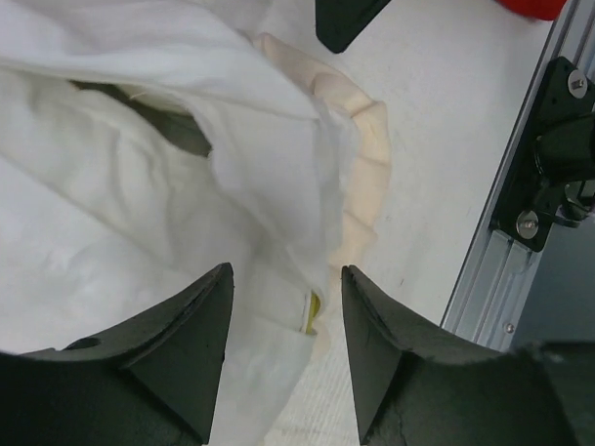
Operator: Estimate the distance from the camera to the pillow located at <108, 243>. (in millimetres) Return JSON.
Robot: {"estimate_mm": 172}
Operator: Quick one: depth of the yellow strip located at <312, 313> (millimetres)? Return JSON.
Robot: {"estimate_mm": 217}
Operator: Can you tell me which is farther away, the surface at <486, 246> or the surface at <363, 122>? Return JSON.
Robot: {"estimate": "surface at <486, 246>"}
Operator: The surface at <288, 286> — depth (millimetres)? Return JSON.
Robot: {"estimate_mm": 204}
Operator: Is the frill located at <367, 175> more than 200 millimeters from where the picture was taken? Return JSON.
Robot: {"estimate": true}
